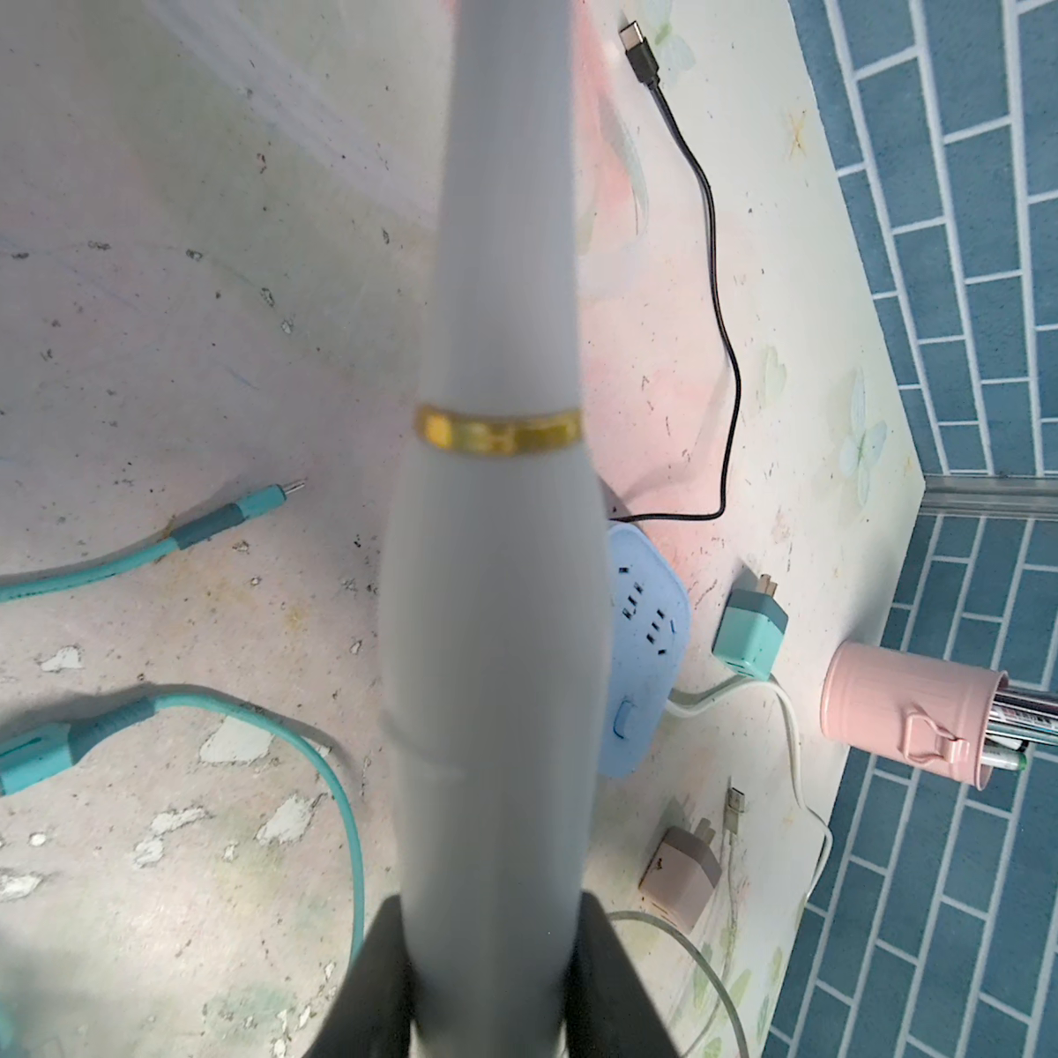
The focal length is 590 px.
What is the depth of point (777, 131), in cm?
35.3
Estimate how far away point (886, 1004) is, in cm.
57.1
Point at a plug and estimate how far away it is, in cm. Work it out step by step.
Position in the image: (751, 622)
Opposite edges: (722, 615), (783, 635)
Span in the image = √((783 - 722)² + (635 - 615)²) = 64 px
Real span ≈ 4.2 cm
Distance = focal length · real span / span in the image = 590 · 4.2 / 64 = 38.7 cm
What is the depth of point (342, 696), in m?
0.211
